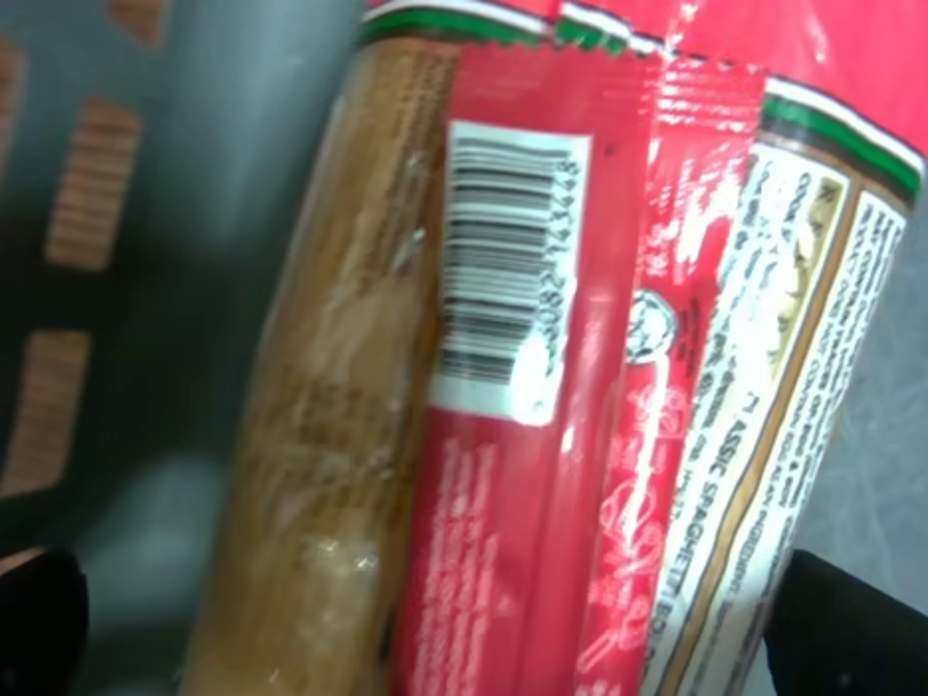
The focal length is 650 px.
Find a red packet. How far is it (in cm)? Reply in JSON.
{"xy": [552, 106], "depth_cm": 6.4}
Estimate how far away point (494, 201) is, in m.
0.064
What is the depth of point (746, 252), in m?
0.065
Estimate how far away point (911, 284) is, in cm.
10.7
